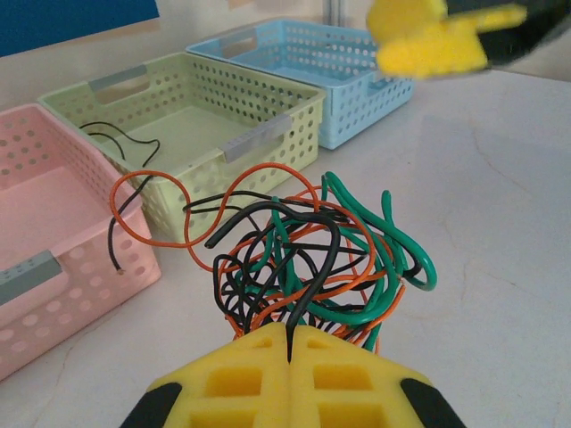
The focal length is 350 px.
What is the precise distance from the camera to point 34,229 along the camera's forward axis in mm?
355

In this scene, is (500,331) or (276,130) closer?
(500,331)

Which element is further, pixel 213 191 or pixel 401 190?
pixel 401 190

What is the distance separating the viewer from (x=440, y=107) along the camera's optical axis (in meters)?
0.493

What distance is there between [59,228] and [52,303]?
14.8cm

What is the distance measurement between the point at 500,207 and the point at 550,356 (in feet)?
0.490

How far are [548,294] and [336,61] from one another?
1.512ft

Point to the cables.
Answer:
(312, 259)

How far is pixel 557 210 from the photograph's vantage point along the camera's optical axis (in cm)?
31.9

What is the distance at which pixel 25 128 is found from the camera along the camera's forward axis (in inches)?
15.89

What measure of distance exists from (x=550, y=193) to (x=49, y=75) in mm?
596

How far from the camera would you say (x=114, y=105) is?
1.572ft

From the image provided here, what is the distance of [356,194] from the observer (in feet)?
1.186

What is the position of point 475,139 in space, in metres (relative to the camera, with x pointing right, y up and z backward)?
(0.230, 0.090, -0.423)

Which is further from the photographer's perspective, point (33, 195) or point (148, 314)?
point (33, 195)

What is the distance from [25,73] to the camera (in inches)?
16.91

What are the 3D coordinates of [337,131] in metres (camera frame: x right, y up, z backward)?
(0.060, 0.096, -0.409)

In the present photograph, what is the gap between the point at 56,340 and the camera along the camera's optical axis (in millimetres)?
251
